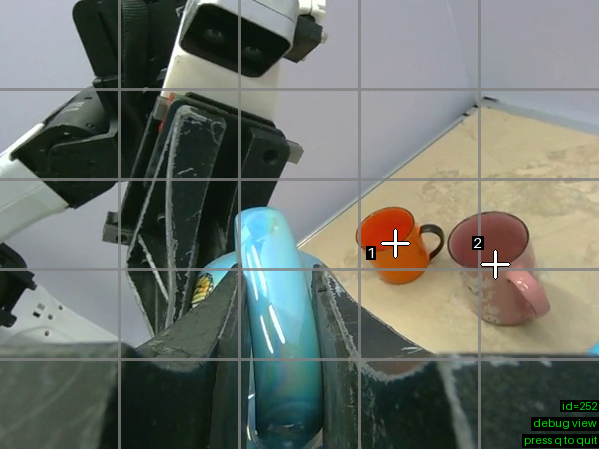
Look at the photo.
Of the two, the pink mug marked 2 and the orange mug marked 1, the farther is the orange mug.
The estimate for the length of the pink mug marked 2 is 5.4 inches.
